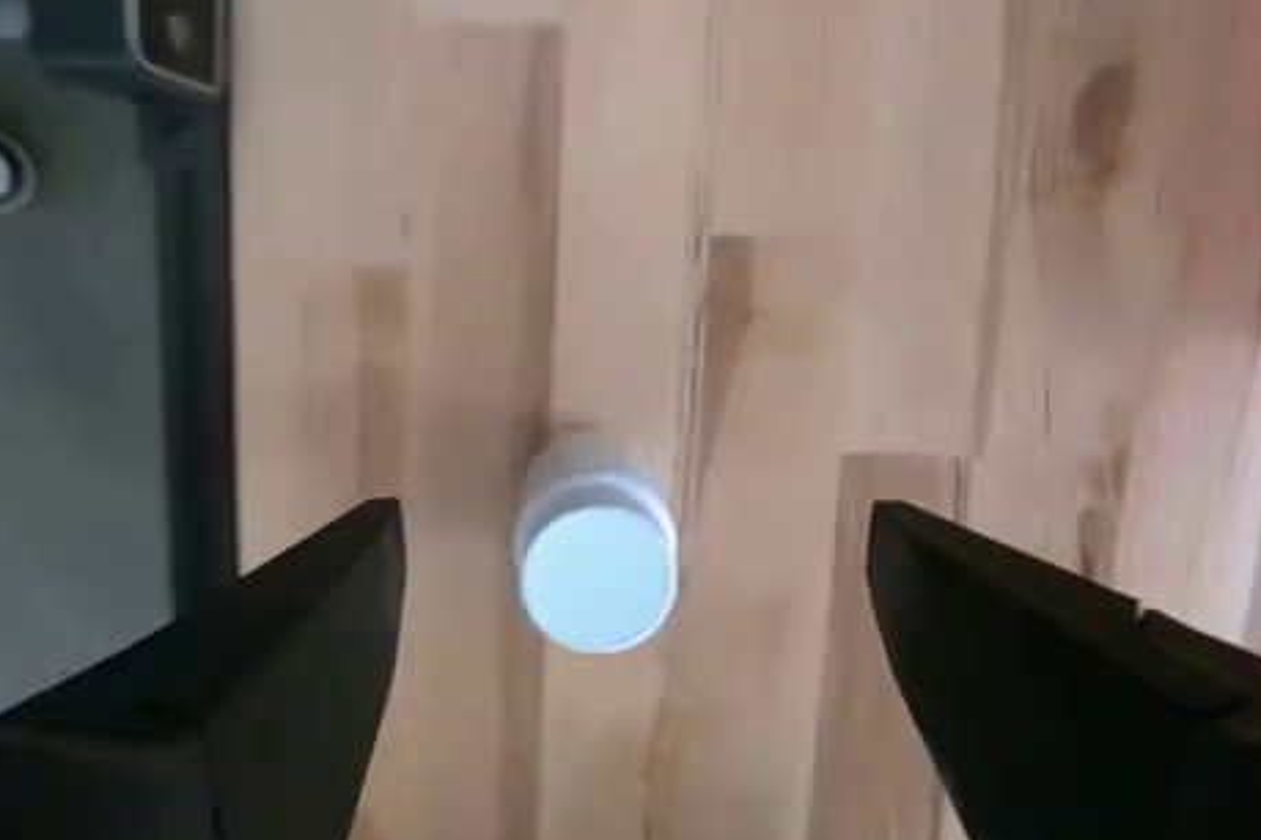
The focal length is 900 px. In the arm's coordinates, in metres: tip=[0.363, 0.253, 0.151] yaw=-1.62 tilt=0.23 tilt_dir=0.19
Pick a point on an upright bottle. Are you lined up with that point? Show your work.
Upright bottle: pixel (594, 553)
Where the gripper would land: (631, 373)
Gap right in the image ≈ -0.009 m
Gap up in the image ≈ -0.034 m
Image right, in the arm's axes = (cos(yaw), sin(yaw)) = (cos(-1.62), sin(-1.62)) = (-0.049, -0.999)
Image up, in the arm's axes = (-sin(yaw), cos(yaw)) = (0.999, -0.049)
Move = gap right × image right + gap up × image up = -0.009 × (-0.049, -0.999) + (-0.034) × (0.999, -0.049) = (-0.034, 0.011) m
New position = tip + move = (0.363, 0.253) + (-0.034, 0.011) = (0.329, 0.264) m
Distance to move = √((-0.034)² + 0.011²) = 0.036 m
Lined up (within 0.02 m)? 0.036 ≥ 0.02, so no
